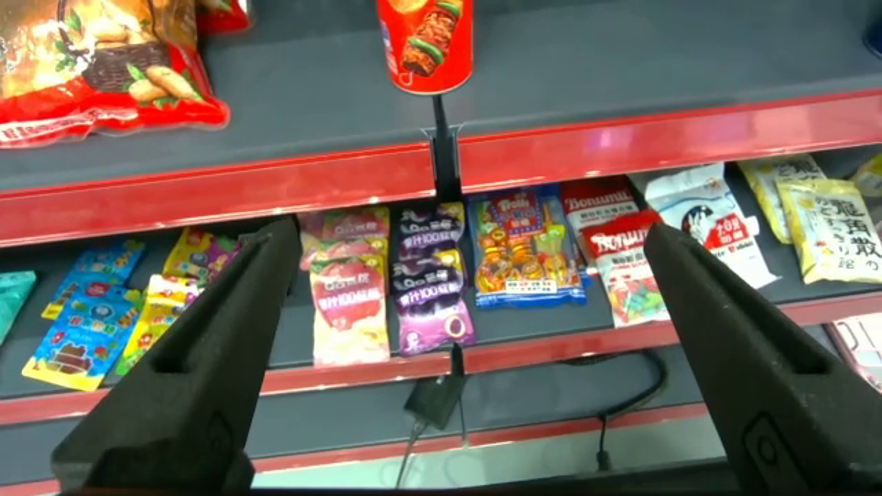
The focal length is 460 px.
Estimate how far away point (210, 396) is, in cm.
7.8
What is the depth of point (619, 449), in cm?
100.6
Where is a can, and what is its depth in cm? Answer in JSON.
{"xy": [427, 26], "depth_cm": 29.3}
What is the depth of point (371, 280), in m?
0.688
